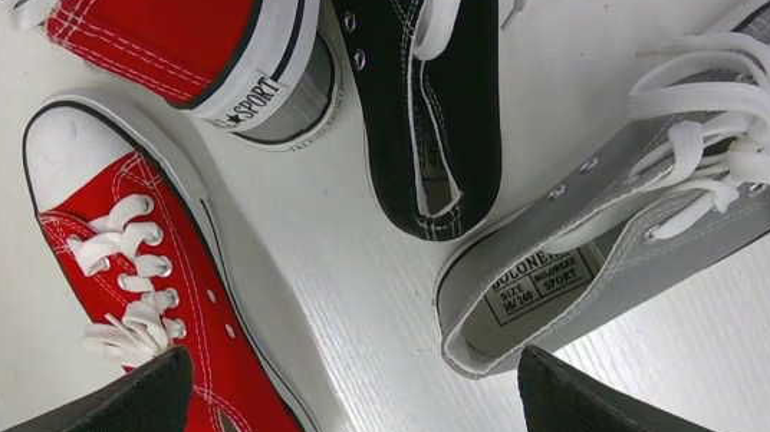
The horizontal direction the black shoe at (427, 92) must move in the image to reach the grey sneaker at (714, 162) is right.
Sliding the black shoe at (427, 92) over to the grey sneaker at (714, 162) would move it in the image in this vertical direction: down.
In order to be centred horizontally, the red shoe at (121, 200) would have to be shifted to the right.
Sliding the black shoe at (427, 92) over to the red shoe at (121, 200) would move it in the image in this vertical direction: down.
